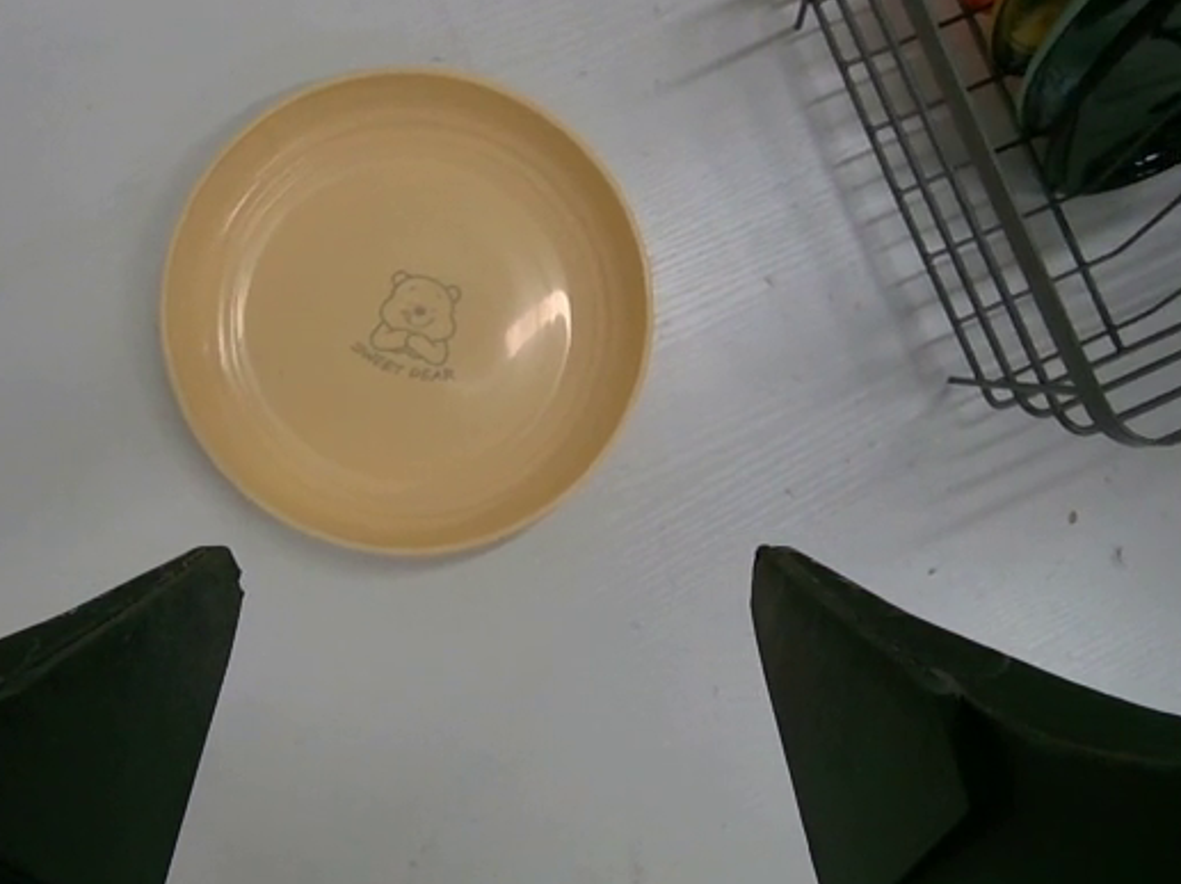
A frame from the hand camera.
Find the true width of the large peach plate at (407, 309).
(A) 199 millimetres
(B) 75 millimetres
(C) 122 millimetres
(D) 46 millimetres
(A)
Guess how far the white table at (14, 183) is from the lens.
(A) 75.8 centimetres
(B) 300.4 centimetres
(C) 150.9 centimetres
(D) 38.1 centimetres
(D)
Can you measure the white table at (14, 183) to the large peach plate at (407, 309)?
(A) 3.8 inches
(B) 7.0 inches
(B)
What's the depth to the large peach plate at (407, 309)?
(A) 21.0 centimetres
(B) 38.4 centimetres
(B)
